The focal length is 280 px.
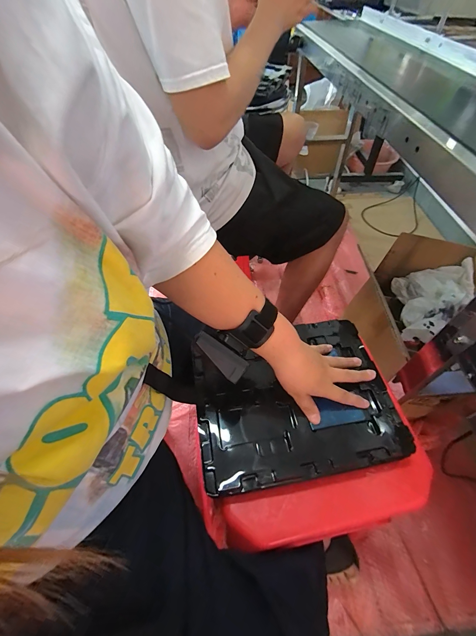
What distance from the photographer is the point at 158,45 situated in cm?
35.5

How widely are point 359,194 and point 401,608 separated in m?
1.732

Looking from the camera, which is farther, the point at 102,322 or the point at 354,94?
the point at 354,94

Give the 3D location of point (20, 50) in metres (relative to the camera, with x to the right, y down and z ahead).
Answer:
(-0.083, -0.102, 0.107)

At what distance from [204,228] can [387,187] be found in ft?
5.836

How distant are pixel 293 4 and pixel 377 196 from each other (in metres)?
1.357

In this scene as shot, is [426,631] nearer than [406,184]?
Yes

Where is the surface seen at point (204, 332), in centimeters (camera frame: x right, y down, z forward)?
(-3.8, 1.7, 31.9)

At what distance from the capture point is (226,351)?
1.060ft

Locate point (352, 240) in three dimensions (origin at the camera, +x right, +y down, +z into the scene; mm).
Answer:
(545, -367, 1340)

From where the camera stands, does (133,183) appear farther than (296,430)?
No

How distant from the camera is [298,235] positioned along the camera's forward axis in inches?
26.54

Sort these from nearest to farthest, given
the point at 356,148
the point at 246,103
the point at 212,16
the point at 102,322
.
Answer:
the point at 102,322 < the point at 212,16 < the point at 246,103 < the point at 356,148

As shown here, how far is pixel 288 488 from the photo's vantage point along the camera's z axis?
0.371m

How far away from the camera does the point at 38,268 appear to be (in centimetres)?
14.0

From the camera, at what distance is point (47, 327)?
15.3 centimetres

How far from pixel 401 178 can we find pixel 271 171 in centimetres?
138.4

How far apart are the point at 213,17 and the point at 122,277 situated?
14.68 inches

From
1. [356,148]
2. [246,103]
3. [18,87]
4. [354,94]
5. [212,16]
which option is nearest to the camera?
[18,87]

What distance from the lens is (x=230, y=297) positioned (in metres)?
0.293

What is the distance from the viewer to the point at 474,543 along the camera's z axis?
68.2cm

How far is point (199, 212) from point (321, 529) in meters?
0.396

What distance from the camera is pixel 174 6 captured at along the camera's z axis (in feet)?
1.081
